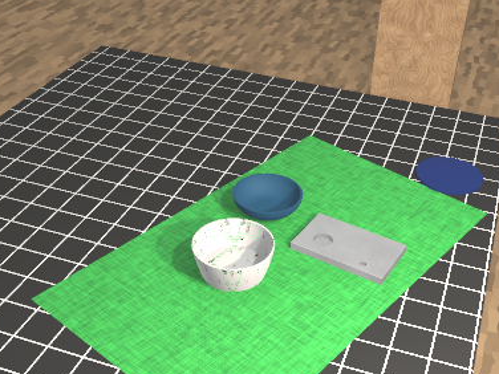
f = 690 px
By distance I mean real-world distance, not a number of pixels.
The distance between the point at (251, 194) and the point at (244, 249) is 12.6 cm.
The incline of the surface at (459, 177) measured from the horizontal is 0 degrees.
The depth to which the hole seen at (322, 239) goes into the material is 0.7 cm.
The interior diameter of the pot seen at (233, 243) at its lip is 9.8 cm.
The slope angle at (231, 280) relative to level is 76 degrees.
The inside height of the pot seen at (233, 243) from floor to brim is 3.7 cm.
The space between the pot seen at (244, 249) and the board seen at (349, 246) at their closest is 4.1 cm.
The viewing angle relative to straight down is 56 degrees.
